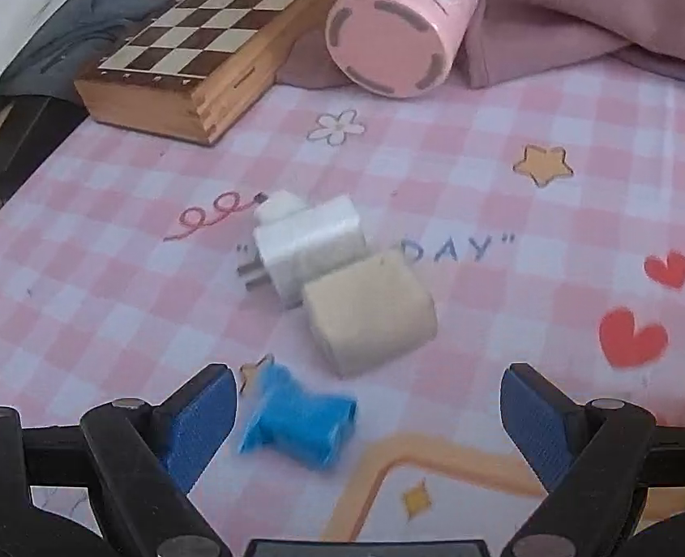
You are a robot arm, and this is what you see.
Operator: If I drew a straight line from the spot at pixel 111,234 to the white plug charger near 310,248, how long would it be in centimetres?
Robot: 17.1 centimeters.
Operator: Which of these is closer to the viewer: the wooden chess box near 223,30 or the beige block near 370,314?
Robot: The beige block.
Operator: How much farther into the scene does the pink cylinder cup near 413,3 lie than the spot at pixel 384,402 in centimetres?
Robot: 6.2 centimeters.
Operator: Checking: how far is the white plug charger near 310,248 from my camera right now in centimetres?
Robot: 28.9 centimeters.
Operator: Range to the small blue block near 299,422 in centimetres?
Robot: 25.1 centimeters.
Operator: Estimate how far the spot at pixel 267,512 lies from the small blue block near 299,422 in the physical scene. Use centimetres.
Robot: 4.5 centimeters.
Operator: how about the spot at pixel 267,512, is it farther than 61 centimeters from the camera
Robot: No.
